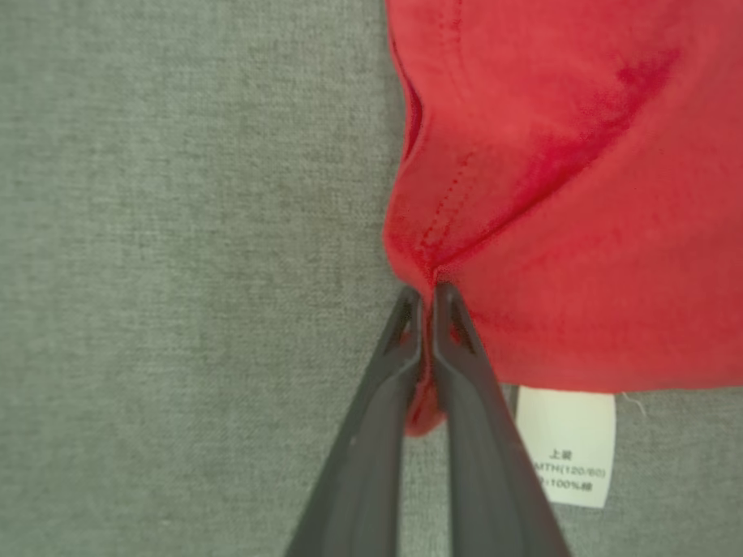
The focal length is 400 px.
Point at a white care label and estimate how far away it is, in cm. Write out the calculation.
Position in the image: (566, 447)
Edge pixels: (558, 504), (568, 391)
Apparent size = sqrt((568 - 558)**2 + (504 - 391)**2) = 113 px
True size ~ 3.0 cm
Distance = focal length * true size / apparent size = 400 * 3.0 / 113 = 10.6 cm
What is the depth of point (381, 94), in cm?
9.2
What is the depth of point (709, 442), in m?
0.112
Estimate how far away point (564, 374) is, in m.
0.101
